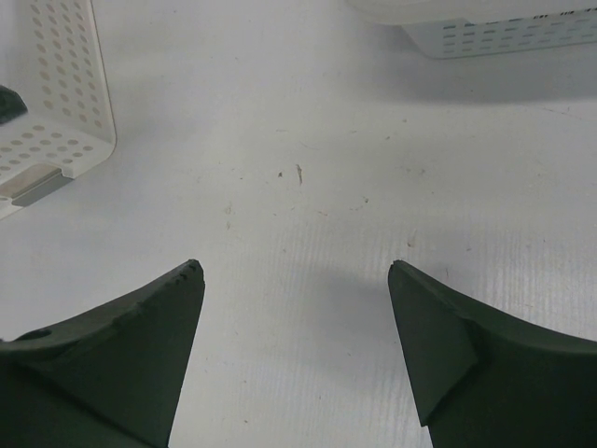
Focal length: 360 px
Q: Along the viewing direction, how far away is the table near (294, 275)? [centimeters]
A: Roughly 27.2 cm.
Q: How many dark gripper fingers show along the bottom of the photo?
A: Two
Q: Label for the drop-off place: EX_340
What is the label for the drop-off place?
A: EX_340
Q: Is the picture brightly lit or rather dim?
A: The picture is rather dim, with soft grey shadows on the surface.
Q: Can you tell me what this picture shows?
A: A gripper's two dark fingers are over a pale, marked surface, with parts of white containers with holes in them at the upper left and upper right.
